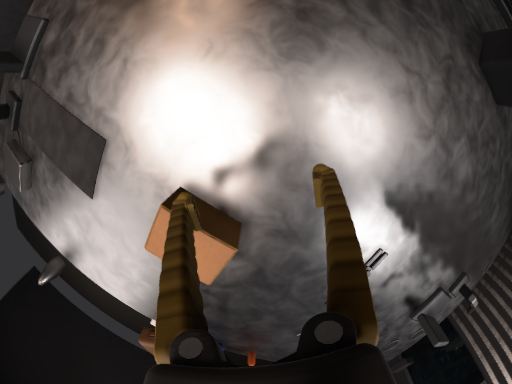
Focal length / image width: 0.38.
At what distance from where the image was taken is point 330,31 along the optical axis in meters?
0.215

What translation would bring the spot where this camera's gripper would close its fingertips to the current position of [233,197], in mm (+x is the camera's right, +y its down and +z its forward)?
(-34, 8, 76)

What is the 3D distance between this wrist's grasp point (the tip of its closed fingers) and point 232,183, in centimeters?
7.8

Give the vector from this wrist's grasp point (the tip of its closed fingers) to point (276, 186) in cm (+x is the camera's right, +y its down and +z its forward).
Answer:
(3.4, -1.0, 6.9)

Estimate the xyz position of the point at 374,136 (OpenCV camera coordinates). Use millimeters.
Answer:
(193, -90, 271)

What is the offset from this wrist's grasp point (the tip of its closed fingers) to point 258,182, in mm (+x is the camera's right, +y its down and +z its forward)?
(6, -16, 67)

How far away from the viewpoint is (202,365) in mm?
42

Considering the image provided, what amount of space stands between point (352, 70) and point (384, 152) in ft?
0.475

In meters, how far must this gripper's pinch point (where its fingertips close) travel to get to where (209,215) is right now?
0.091

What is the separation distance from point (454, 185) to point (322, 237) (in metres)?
0.366

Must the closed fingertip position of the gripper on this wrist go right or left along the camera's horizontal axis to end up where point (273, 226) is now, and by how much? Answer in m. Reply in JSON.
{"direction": "right", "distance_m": 0.032}

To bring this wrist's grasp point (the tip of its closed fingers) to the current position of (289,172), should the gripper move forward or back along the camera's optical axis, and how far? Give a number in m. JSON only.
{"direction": "forward", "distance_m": 0.061}

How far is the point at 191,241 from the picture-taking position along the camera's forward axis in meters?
0.151

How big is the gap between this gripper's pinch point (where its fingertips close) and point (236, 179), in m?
0.074

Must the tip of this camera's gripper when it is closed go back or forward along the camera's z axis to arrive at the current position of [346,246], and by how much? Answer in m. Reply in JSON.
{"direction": "back", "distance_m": 0.145}

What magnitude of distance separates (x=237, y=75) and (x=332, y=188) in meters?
0.206

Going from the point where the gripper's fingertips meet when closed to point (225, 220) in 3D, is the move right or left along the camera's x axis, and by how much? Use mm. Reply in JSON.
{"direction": "left", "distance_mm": 45}

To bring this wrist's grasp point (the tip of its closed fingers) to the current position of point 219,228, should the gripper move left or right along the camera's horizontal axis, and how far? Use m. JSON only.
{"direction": "left", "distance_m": 0.050}

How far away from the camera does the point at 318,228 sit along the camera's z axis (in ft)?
1.077

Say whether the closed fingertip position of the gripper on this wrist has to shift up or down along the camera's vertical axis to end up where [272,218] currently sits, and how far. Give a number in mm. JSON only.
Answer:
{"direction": "down", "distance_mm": 43}
